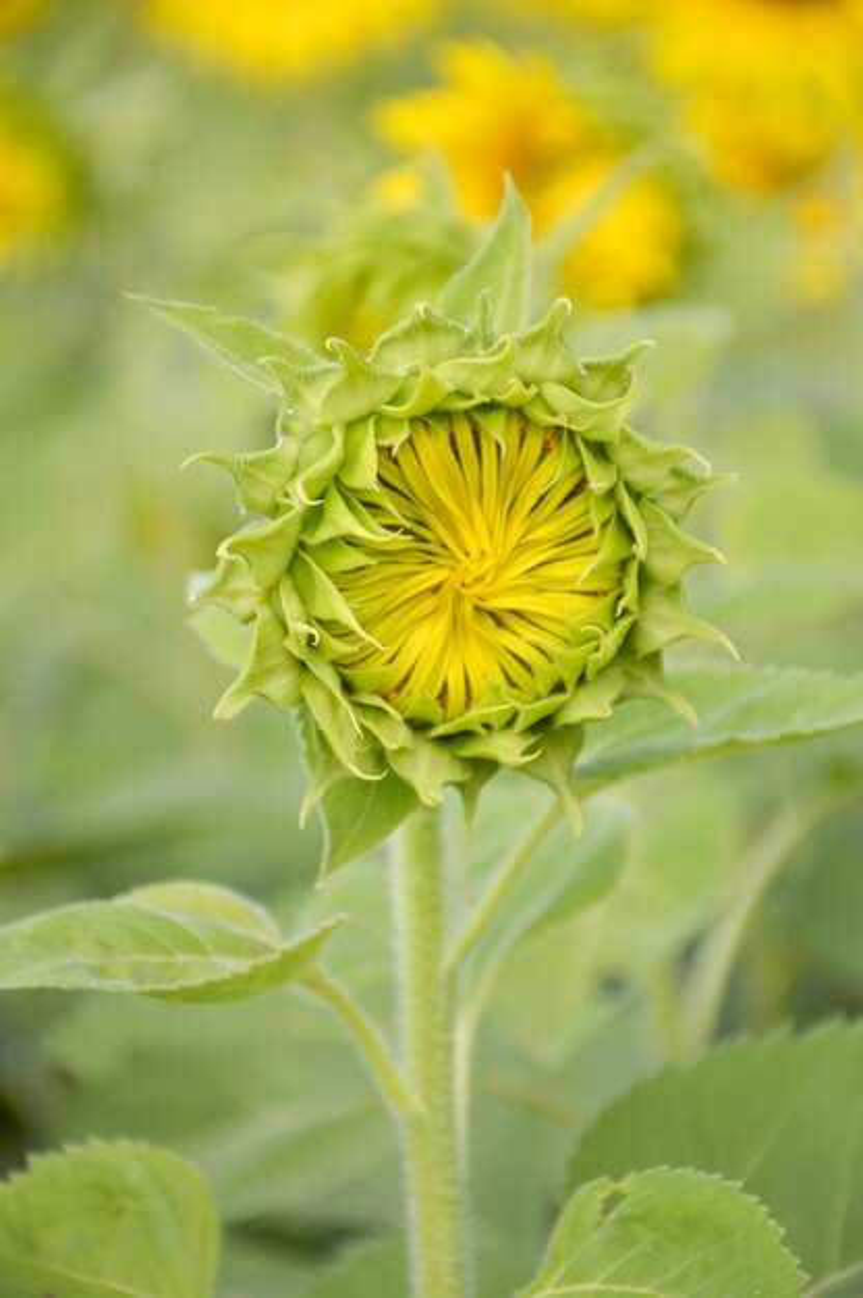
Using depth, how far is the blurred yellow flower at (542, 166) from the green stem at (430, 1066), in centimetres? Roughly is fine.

about 42 cm

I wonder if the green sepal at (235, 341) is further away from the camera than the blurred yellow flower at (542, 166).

nope

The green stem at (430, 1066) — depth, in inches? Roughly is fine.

about 21 in

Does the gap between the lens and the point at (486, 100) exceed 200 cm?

nope

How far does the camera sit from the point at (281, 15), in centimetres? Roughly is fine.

about 117 cm

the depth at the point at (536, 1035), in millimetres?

about 663 mm

